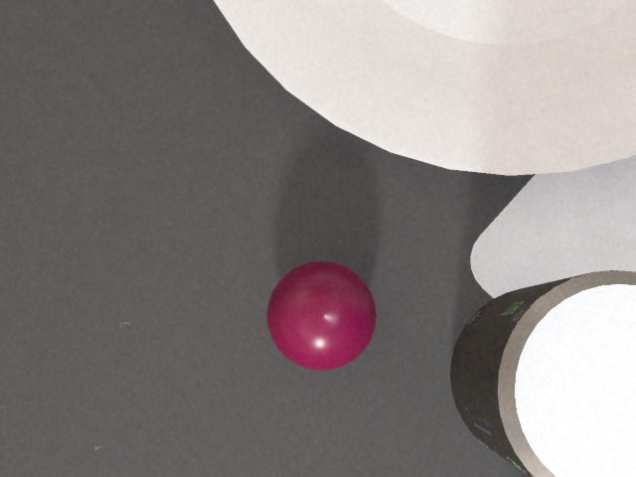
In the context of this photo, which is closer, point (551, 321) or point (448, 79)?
point (551, 321)

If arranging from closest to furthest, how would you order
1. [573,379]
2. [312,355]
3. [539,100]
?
1. [573,379]
2. [312,355]
3. [539,100]

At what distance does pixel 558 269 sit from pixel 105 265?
174 millimetres

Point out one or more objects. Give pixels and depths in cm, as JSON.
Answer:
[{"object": "ball", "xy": [321, 315], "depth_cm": 38.2}]

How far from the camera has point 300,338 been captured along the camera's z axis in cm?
38.5

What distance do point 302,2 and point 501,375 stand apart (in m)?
0.182

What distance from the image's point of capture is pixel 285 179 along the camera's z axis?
42.7 cm

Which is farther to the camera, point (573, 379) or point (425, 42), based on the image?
point (425, 42)

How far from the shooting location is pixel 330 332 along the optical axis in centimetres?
38.3

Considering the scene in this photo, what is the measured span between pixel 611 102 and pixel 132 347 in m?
0.203

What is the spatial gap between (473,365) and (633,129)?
116 mm

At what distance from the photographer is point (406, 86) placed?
416mm

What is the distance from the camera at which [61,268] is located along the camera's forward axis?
424 mm

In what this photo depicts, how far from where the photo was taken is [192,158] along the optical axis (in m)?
0.428

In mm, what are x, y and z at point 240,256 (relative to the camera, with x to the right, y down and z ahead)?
(-30, 7, 424)

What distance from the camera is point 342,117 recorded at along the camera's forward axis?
40.4cm

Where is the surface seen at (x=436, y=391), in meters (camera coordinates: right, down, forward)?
(0.045, 0.058, 0.420)

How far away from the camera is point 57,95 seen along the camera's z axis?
0.430 metres
